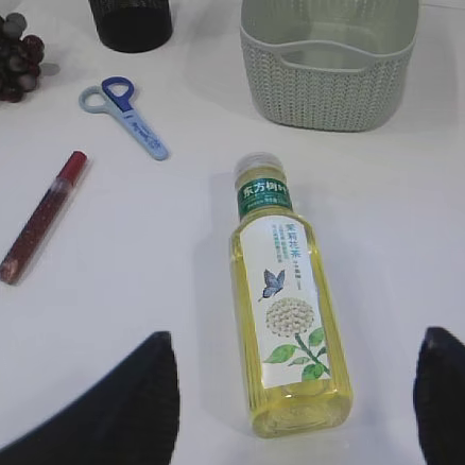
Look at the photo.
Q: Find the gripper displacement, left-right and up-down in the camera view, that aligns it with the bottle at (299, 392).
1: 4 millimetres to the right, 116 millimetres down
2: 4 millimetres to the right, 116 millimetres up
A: 1
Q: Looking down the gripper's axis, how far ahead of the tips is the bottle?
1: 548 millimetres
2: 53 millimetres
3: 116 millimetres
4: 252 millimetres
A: 3
